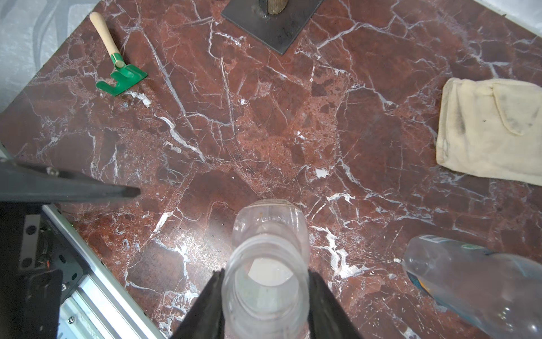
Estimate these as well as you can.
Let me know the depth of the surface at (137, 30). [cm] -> It's 37 centimetres away.
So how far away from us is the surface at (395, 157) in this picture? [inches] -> About 12 inches.
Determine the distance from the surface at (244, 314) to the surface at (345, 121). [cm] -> Just about 30 centimetres.
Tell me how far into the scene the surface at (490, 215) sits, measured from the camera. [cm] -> Close to 27 centimetres.
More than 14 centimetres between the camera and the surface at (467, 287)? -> Yes
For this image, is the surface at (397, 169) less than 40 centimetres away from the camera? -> Yes
